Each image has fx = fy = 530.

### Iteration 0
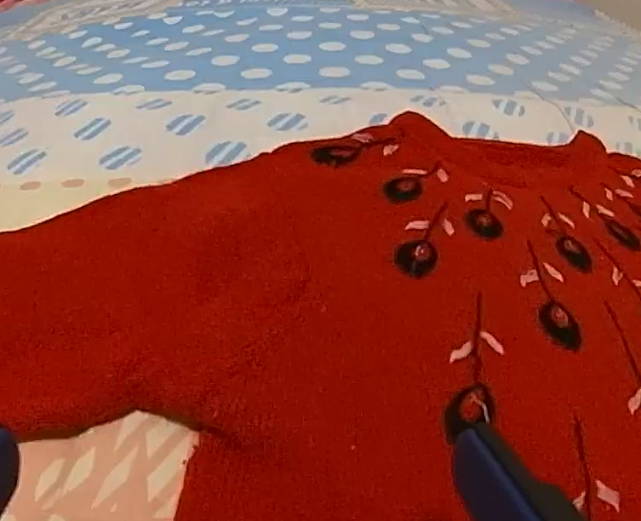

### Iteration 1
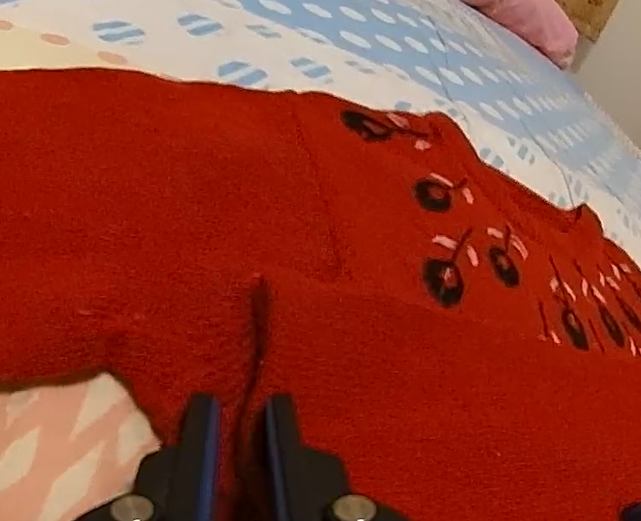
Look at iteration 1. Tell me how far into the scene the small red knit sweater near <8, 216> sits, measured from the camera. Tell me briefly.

0.116 m from the camera.

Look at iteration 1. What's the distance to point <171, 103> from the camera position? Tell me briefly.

0.183 m from the camera.

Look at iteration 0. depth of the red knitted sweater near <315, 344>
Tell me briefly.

Around 0.189 m.

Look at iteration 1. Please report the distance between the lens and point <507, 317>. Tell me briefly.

Around 0.200 m.

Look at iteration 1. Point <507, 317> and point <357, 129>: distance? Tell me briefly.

~0.109 m

